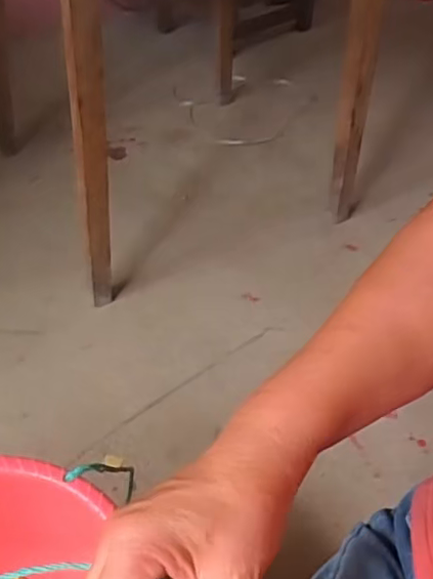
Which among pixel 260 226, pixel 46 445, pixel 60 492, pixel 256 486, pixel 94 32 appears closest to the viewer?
pixel 256 486

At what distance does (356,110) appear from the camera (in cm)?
124.7

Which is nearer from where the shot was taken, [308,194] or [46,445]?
[46,445]

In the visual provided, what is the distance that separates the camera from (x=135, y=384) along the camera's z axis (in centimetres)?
100.6

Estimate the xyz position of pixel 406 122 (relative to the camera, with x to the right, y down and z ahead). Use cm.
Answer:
(50.4, -43.5, 165.8)

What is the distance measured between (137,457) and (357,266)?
2.150ft

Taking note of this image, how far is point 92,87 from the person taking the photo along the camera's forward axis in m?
0.86

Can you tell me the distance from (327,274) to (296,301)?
0.11 meters

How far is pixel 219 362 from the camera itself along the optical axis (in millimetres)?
1059

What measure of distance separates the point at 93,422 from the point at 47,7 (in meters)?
0.77

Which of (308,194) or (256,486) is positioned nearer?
(256,486)

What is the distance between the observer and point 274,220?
1380 millimetres

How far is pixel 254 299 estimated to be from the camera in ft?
3.92

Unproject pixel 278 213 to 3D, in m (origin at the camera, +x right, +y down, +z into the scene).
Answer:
(0.142, -0.169, 1.405)

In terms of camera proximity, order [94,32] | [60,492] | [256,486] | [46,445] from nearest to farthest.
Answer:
1. [256,486]
2. [60,492]
3. [94,32]
4. [46,445]

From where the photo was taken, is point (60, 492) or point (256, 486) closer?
point (256, 486)

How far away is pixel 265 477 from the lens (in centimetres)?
28.0

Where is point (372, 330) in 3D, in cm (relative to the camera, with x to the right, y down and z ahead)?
(8.6, 2.4, 33.6)

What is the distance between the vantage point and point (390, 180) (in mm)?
1506

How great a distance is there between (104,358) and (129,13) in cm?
120.3

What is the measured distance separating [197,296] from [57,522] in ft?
2.04

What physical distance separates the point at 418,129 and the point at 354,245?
1.659 ft

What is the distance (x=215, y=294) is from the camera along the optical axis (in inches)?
47.43
